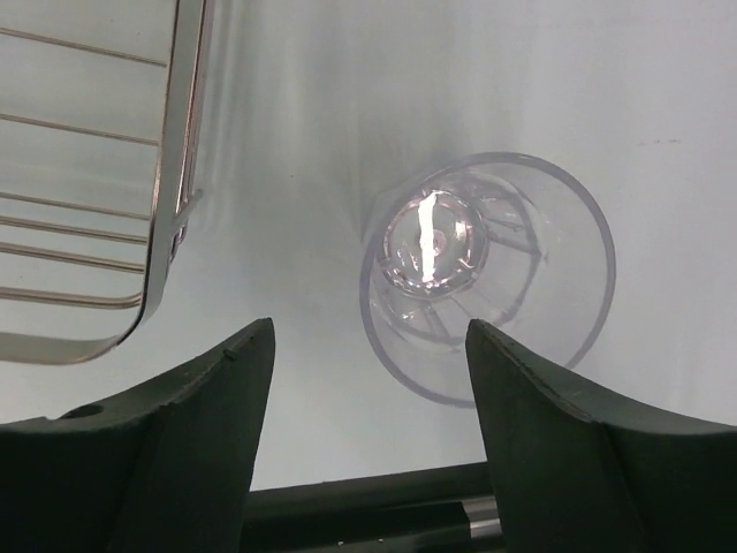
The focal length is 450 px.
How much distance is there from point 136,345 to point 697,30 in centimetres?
31.7

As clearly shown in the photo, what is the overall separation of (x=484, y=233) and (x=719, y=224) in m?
0.13

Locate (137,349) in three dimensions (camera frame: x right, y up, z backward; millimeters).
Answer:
(-119, -35, -225)

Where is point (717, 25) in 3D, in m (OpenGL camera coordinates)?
(0.168, 0.124, -0.218)

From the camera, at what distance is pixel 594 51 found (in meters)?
0.21

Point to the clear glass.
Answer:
(489, 278)

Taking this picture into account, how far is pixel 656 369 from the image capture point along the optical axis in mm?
261

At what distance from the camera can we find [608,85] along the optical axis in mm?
219

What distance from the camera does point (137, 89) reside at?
0.641 feet

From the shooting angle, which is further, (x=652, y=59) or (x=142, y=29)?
(x=652, y=59)

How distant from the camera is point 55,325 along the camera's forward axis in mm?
217

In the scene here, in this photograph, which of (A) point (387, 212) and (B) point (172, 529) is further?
(A) point (387, 212)

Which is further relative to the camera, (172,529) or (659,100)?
(659,100)

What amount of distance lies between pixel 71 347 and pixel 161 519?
62 millimetres

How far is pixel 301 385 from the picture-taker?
0.24m

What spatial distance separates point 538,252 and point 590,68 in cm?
9.2

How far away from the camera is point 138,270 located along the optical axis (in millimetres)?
215

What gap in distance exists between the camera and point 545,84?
215 millimetres
